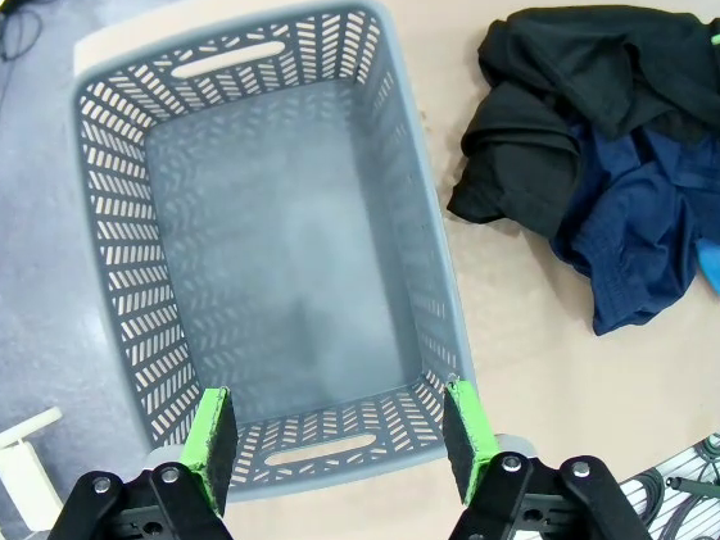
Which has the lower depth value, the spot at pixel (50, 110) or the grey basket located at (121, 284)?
grey basket located at (121, 284)
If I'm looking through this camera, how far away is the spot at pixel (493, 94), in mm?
351
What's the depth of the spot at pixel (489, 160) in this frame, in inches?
13.5
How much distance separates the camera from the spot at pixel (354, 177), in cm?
38.8
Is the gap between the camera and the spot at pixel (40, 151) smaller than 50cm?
Nope
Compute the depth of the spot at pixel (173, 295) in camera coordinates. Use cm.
38.4
